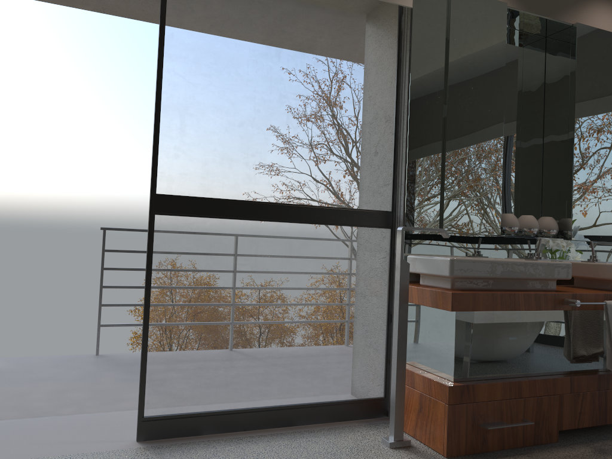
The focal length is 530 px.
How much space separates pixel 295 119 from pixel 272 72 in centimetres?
50

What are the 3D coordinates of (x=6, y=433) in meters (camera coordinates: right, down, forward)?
(-1.32, 0.92, 2.33)

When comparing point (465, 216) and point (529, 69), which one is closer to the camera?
point (465, 216)

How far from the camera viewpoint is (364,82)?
7667 millimetres

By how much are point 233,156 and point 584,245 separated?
9.79ft

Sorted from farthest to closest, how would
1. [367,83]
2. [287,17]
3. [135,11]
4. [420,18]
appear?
[287,17] > [367,83] > [135,11] > [420,18]

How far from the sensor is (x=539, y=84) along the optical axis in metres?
3.42

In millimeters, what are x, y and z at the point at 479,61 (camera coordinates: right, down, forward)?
(962, -900, 2937)

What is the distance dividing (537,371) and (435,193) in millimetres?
1004

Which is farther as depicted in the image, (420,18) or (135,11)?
(135,11)

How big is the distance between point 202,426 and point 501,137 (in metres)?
2.19

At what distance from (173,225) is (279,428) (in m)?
2.73

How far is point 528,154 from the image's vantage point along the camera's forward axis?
3.38 metres

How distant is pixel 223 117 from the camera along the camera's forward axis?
16.2ft

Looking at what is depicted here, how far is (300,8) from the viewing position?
7.94 metres

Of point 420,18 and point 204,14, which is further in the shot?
point 204,14

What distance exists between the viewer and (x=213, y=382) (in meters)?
7.16

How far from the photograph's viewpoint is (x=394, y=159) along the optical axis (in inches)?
111

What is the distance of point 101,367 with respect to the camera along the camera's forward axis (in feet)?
11.7

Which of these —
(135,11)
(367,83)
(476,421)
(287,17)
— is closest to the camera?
(476,421)

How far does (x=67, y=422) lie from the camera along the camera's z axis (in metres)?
2.50

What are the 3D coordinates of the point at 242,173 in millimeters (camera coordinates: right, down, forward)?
(-585, -465, 4869)

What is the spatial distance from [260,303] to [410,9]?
19.2ft
